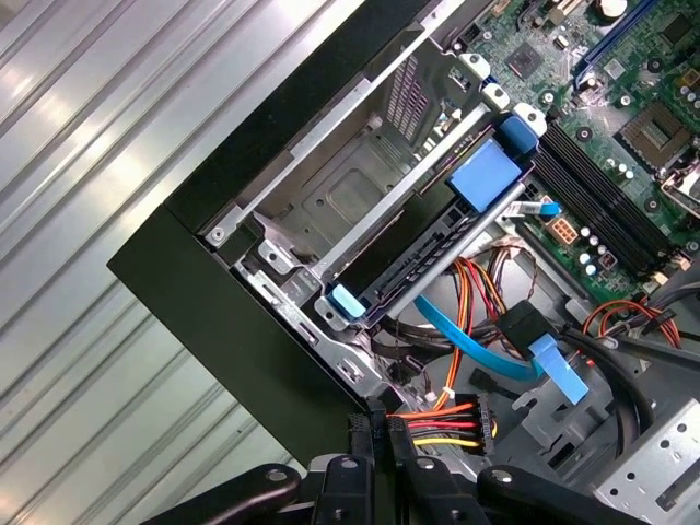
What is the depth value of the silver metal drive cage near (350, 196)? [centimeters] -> about 34.6 centimeters
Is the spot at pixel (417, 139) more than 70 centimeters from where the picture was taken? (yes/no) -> no
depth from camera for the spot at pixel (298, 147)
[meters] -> about 0.181 meters
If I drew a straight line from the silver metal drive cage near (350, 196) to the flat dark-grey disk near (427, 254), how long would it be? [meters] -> about 0.161 meters
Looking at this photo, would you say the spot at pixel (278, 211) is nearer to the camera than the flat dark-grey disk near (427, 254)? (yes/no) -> no
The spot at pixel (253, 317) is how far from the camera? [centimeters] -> about 17.7 centimeters
